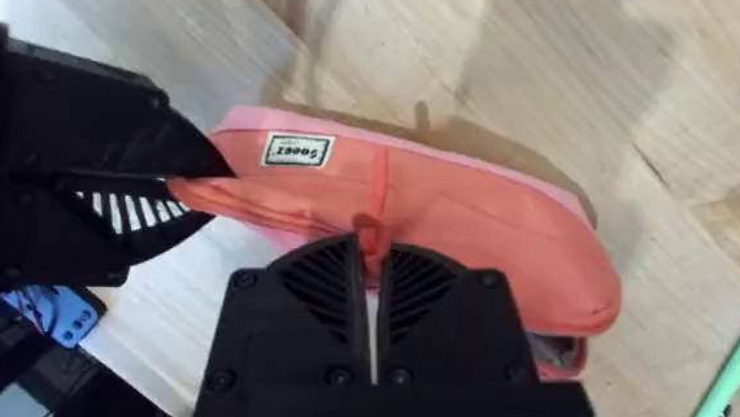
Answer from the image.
Estimate depth: the green pen at (723, 386). [inches] Just the number.
11.4

Estimate the distance from the camera to the spot at pixel (680, 239). [inches] Just the number.
10.3

Can you tell how far the spot at pixel (370, 95) is from the camera? [inches] Just the number.
10.4

What is the depth value of the spot at pixel (671, 235)? [inches] Just the number.
10.3

Is the spot at pixel (240, 122) farther from the camera than the spot at pixel (221, 212)?
yes

In the actual world, the green pen at (723, 386) is how far from the spot at pixel (465, 152)? [inches] Just the number.
8.4

How far off is the spot at pixel (465, 152) from whoever took this picture? [inches] Just the number.
10.5

What depth does the camera see the spot at pixel (734, 295) at? [inches] Just the number.
10.6

